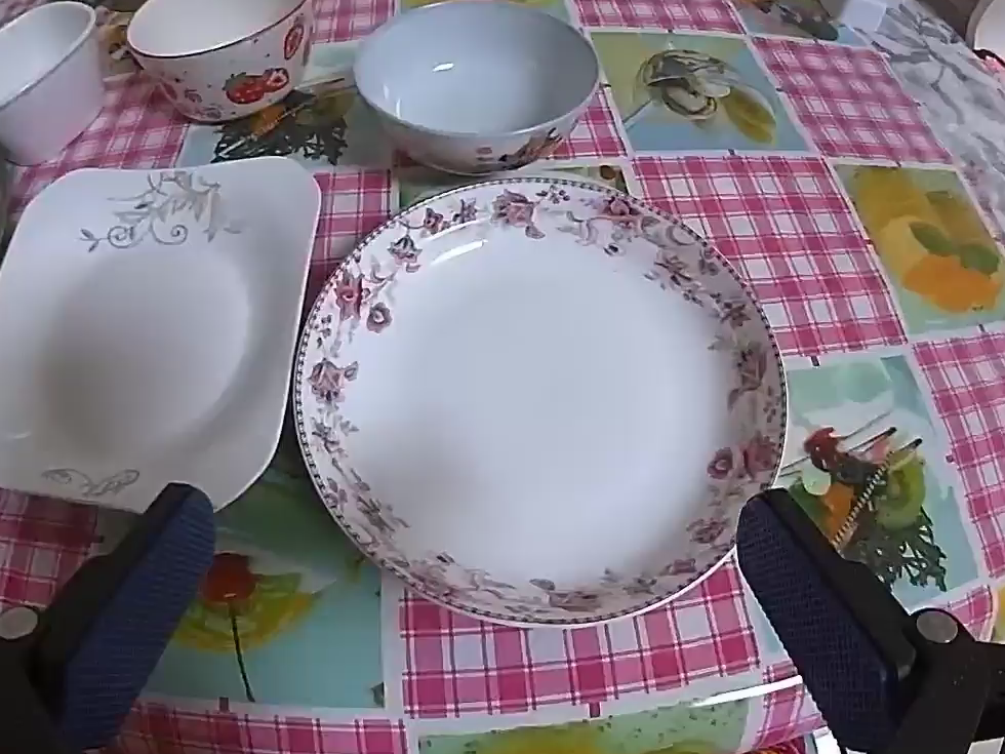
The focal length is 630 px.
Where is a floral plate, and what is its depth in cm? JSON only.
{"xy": [541, 385], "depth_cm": 24.1}
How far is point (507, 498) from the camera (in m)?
0.217
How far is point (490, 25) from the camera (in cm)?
31.2
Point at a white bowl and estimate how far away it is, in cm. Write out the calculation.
Location: (473, 83)
Edge pixels: (365, 101), (598, 68)
Apparent size = sqrt((598 - 365)**2 + (101 - 68)**2) = 235 px
Physical size ~ 11.2 cm
Depth = focal length * physical size / apparent size = 630 * 11.2 / 235 = 30.0 cm
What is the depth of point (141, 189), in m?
0.281
